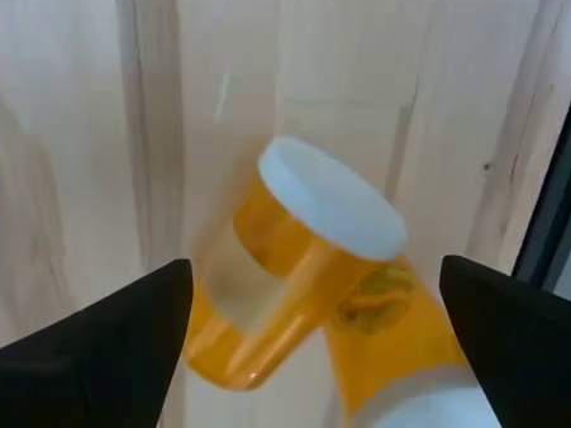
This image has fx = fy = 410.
> Compared with the jaws, is the orange bottle @ (262, 288) on the left or the right?
left
